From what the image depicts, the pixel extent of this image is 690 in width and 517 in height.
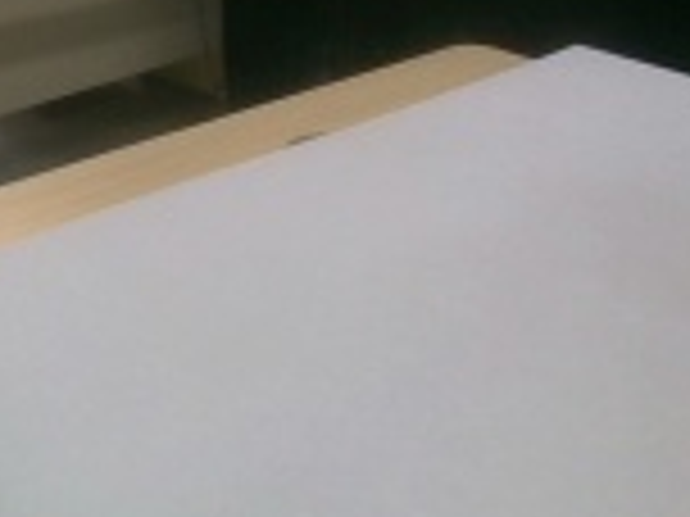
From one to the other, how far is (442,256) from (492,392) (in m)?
0.105

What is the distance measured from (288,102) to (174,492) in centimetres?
42.0

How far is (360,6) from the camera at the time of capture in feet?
5.090

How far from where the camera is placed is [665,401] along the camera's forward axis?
15.44 inches

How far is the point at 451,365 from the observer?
0.404 m

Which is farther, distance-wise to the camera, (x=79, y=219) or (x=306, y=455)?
(x=79, y=219)

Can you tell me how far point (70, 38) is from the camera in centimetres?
172.9

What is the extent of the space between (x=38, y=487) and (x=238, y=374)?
93 millimetres

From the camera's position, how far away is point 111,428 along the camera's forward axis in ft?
1.167

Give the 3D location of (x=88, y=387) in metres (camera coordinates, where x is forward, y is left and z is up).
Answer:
(0.375, 0.100, -0.050)

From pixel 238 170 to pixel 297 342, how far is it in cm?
17.1

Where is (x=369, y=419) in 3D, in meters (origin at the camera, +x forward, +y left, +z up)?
(0.372, -0.008, -0.059)

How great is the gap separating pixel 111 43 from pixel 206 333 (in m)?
1.506

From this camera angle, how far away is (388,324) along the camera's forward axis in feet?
1.398

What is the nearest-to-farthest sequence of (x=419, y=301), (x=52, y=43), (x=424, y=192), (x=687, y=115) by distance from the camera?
(x=419, y=301) → (x=424, y=192) → (x=687, y=115) → (x=52, y=43)

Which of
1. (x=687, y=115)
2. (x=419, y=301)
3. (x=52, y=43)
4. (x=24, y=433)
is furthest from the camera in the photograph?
(x=52, y=43)

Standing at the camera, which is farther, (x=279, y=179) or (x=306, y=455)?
(x=279, y=179)

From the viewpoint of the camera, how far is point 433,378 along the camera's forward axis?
39.5 centimetres

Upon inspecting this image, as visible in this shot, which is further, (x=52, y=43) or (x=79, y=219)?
(x=52, y=43)

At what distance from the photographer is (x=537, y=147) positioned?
0.599 meters

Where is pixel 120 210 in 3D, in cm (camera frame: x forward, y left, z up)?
(50.2, 11.8, 2.5)

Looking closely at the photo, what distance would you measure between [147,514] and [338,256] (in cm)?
18.6

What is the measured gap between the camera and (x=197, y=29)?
1953 millimetres
